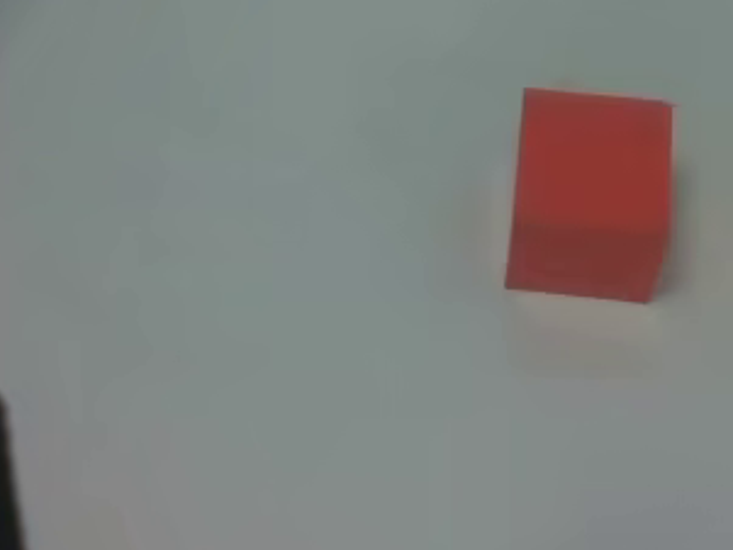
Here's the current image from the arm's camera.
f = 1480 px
<question>length the red block near (x=592, y=171) please
(Unit: meters) Return JSON.</question>
<answer>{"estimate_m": 0.054}</answer>
<question>Before the grasp: does the red block near (x=592, y=171) fit within a 0.05 m grip aperture? Return JSON.</question>
<answer>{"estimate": true}</answer>
